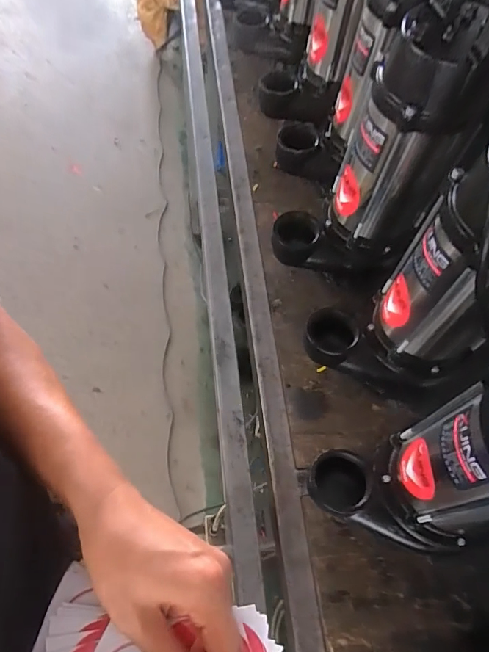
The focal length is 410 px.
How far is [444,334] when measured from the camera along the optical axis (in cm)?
52.3

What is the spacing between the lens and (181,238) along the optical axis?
2.07 m

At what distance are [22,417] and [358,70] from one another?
696 millimetres

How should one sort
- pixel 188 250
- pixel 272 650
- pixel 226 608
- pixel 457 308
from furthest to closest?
pixel 188 250 → pixel 457 308 → pixel 272 650 → pixel 226 608

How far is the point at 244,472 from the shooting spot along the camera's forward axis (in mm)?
564

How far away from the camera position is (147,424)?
1323 millimetres

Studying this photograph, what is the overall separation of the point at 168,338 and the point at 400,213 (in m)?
1.27

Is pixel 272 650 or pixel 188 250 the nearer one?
pixel 272 650

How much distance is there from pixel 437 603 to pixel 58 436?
538 mm

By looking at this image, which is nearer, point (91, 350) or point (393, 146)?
point (393, 146)

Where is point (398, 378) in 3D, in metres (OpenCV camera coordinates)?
(0.206, 0.078, 0.579)

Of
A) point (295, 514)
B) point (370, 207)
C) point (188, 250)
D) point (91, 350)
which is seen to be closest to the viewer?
point (295, 514)

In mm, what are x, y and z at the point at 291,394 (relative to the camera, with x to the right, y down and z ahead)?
(71, 111, 635)

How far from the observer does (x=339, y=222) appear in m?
0.69

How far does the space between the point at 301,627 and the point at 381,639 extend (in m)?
0.10

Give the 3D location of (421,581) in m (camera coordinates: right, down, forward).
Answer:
(0.239, 0.347, 0.529)

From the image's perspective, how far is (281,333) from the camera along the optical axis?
680 millimetres

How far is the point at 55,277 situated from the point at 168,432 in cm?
109.0

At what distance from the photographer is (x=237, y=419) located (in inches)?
24.07

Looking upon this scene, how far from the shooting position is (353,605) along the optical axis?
1.600 ft

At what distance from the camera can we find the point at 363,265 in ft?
2.28

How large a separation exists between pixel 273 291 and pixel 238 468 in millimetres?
321

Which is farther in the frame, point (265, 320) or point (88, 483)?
point (265, 320)
